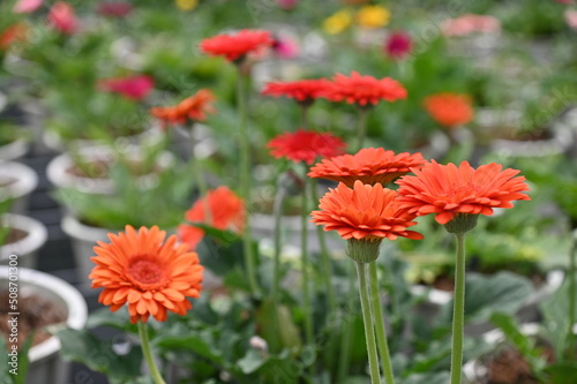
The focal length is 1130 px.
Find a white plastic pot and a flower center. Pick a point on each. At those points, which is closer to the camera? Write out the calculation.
White plastic pot: pixel (96, 185), depth ≈ 165.7 cm
Flower center: pixel (145, 271), depth ≈ 83.4 cm
Depths: 83.4 < 165.7
Answer: flower center
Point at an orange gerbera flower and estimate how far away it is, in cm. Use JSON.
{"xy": [459, 189], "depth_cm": 74.9}
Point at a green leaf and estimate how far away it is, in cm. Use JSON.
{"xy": [492, 295], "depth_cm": 109.9}
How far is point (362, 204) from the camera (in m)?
0.76
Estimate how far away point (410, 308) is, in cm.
112.8
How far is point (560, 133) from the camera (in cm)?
196.0
